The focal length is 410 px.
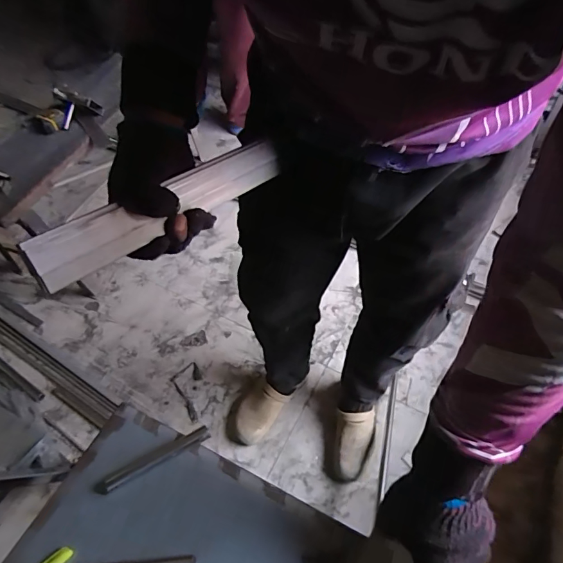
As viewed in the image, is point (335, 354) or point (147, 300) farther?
point (147, 300)

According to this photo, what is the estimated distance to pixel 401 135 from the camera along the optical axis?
342 mm

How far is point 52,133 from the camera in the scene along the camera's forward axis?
3.949ft

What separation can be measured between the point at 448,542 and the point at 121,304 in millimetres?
1172

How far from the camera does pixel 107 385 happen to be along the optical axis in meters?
1.171

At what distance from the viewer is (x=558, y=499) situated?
0.871 meters

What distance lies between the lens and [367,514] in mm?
946

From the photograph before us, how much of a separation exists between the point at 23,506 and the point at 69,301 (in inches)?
23.61

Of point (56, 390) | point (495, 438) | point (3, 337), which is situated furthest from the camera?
point (3, 337)

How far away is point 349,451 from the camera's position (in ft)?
3.214

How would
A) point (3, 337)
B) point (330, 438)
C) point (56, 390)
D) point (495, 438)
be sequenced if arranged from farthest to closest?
point (3, 337), point (56, 390), point (330, 438), point (495, 438)

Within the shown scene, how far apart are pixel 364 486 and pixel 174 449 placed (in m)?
0.609

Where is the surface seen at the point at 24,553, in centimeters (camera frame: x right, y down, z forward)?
(-30.0, 31.9, 48.2)

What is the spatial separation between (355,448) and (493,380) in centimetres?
73.3

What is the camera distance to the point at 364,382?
87.7 centimetres

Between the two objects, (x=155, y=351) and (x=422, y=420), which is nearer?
(x=422, y=420)

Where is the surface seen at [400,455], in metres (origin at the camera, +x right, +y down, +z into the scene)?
(0.293, 0.431, 1.017)

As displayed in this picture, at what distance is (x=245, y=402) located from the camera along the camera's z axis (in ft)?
3.492

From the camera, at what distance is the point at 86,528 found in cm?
49.9

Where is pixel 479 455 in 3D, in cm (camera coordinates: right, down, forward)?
(16.6, 14.6, 34.6)

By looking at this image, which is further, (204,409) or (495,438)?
(204,409)

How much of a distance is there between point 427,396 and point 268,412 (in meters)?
0.431

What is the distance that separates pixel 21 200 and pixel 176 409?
0.681 m
